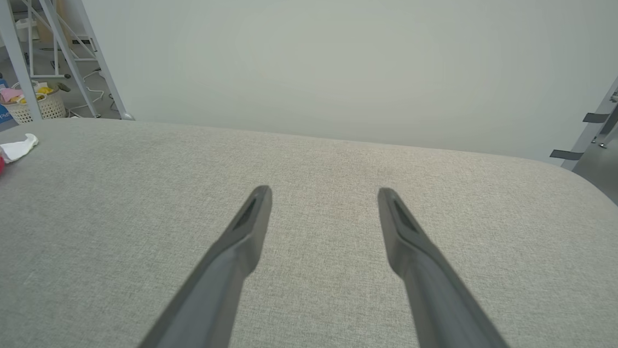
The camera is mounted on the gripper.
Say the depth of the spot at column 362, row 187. about 34.0cm
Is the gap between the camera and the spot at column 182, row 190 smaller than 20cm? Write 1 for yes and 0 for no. 0
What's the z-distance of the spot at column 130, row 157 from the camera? about 39.1cm
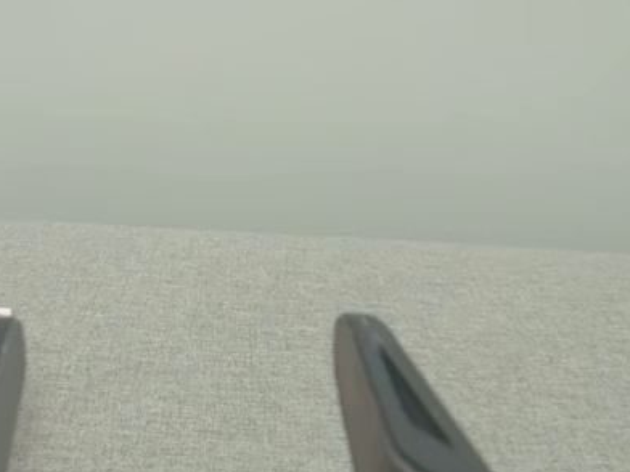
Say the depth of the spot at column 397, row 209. about 72.2cm
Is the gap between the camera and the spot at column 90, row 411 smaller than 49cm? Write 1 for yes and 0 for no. 1
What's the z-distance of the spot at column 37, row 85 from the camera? about 66.4cm
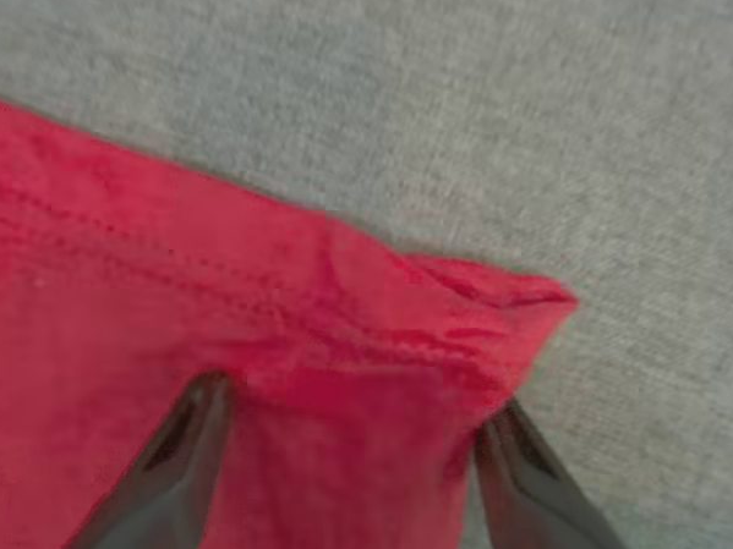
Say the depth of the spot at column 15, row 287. about 9.1cm
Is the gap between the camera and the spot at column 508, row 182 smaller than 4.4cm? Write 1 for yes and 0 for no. 0
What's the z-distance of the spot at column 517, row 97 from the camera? about 10.0cm
